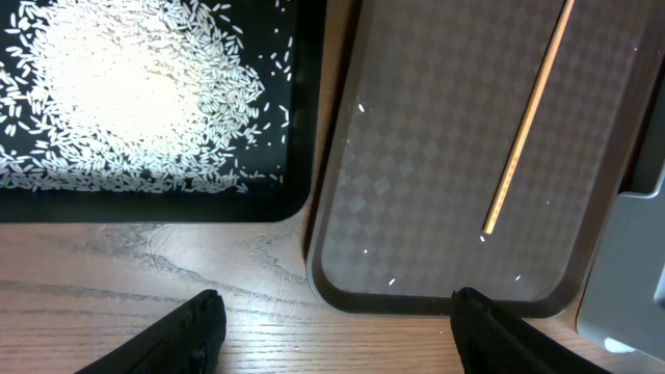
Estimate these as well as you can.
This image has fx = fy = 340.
What tool-frame translation puts the tip on the brown tray at pixel column 447, row 58?
[1] 8.6 cm right, then 4.8 cm up, then 20.6 cm forward
[2] 8.6 cm right, then 4.8 cm down, then 20.6 cm forward
[3] 8.6 cm left, then 4.8 cm down, then 20.6 cm forward
[4] 8.6 cm left, then 4.8 cm up, then 20.6 cm forward
1
Is the gap between the fingertips and the black tray at pixel column 273, row 201 smaller than 20 cm?
[1] Yes
[2] No
1
